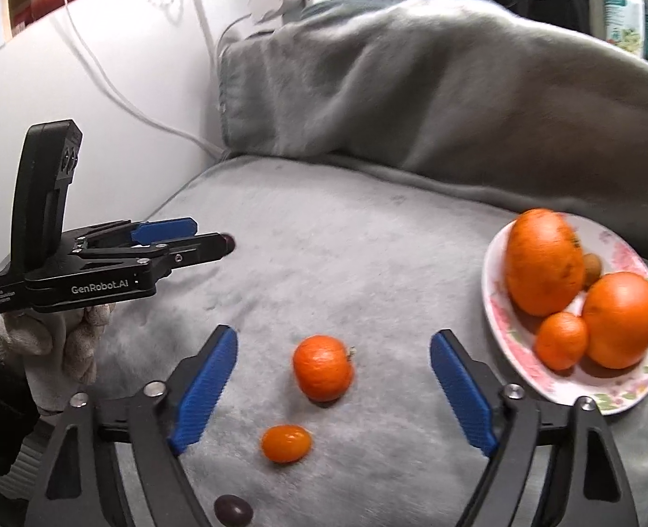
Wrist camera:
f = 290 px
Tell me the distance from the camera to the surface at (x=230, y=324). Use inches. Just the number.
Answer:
8.9
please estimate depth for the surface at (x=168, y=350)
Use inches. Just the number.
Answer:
8.5
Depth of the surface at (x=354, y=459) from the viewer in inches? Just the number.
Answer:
5.4
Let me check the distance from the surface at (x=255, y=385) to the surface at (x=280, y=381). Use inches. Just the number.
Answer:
0.7
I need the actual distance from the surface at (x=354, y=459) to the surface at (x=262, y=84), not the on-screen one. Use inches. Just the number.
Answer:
17.2
